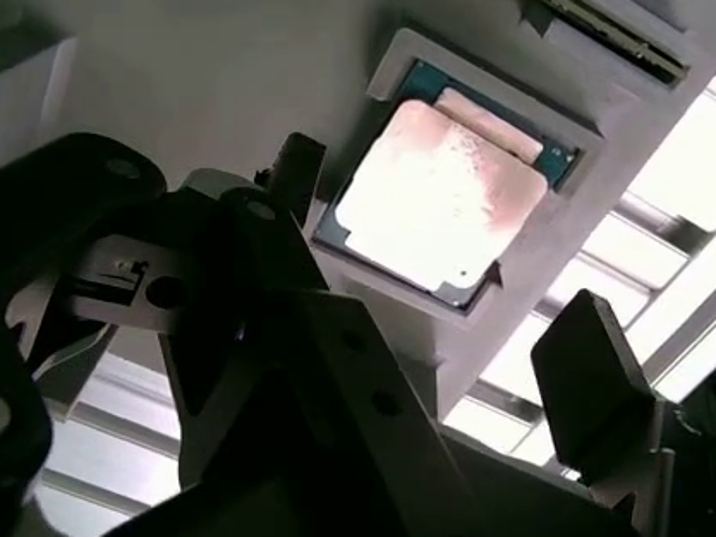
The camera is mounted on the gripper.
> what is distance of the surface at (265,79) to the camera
17.2cm
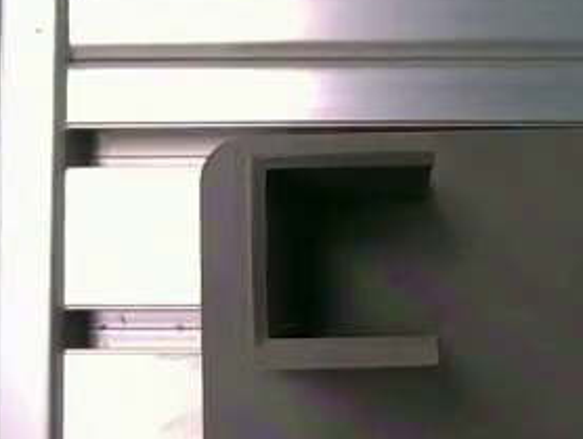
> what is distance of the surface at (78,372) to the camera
18.6cm
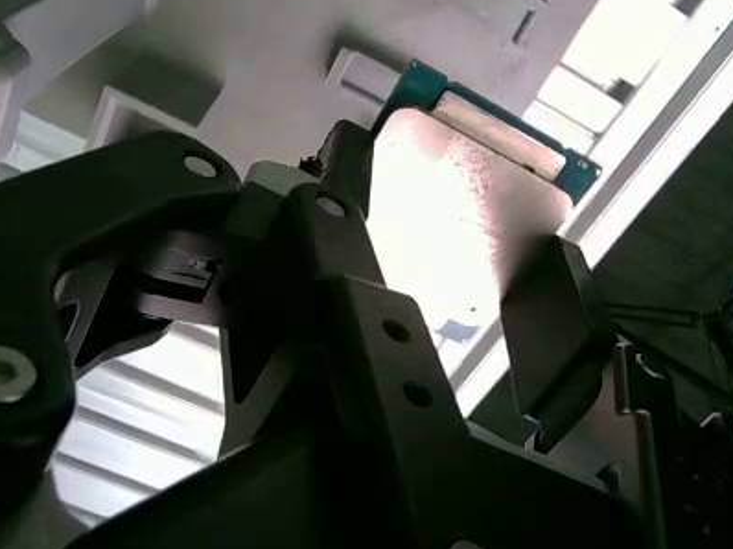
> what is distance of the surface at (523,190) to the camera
14.9cm
